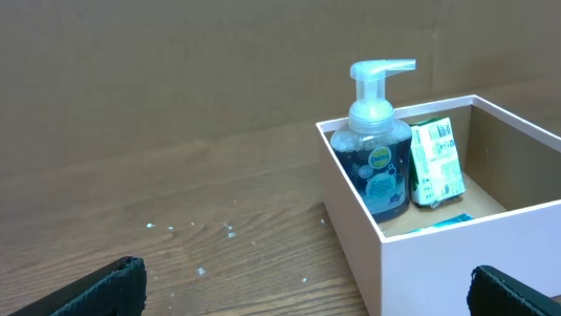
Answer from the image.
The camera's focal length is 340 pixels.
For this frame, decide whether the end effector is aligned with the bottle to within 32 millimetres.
no
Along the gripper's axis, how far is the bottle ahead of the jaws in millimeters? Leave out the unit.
219
